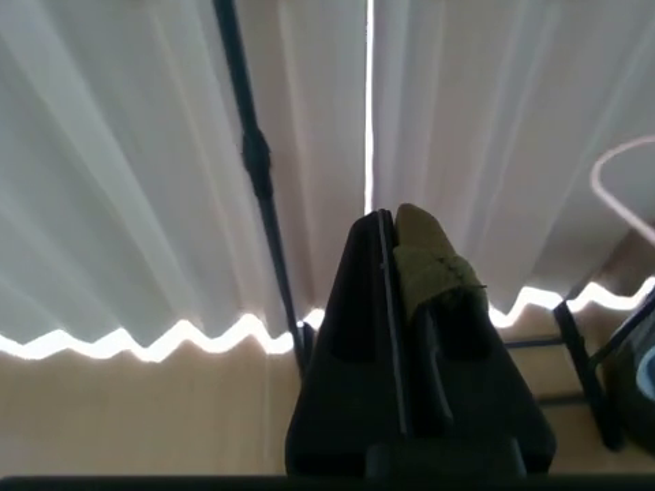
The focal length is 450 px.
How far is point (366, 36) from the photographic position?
0.652 m

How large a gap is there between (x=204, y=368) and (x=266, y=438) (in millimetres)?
277

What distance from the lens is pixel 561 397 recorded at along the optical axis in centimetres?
114.4

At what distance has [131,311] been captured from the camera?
4.169 ft

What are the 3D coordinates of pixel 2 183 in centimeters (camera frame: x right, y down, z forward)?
(-60.7, -11.6, 88.4)

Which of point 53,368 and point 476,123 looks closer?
point 476,123

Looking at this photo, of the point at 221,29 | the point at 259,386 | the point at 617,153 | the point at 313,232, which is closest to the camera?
the point at 221,29

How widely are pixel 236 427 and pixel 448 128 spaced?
92.2 centimetres

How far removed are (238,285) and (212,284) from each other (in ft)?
0.232

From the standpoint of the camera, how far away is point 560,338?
1.243 meters

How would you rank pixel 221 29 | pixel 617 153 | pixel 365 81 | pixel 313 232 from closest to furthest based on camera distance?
pixel 221 29 → pixel 365 81 → pixel 617 153 → pixel 313 232

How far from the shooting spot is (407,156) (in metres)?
0.856

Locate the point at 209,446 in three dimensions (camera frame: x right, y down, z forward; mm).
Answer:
(-303, 521, 1181)

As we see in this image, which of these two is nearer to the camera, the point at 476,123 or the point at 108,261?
the point at 476,123

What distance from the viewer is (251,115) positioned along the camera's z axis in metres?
0.566

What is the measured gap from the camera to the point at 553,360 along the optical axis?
121.0 cm

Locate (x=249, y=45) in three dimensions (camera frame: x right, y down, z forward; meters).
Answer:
(-0.114, -0.295, 0.671)

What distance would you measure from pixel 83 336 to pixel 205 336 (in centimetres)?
36.0

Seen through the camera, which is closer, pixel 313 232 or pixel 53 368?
pixel 313 232

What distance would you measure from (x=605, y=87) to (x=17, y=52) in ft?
2.982

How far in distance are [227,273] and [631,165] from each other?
3.145 ft

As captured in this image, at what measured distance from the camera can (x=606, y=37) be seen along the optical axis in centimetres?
65.4

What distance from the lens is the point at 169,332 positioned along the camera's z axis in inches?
53.89
